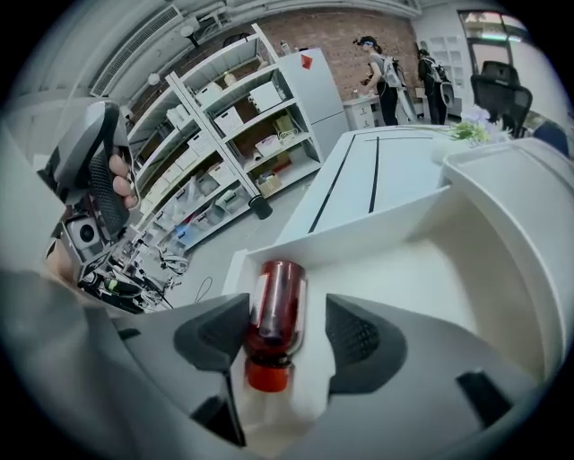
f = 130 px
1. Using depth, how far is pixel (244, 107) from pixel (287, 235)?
2.12 m
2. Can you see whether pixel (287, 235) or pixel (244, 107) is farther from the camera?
pixel (244, 107)
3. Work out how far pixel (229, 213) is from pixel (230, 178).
0.48 m
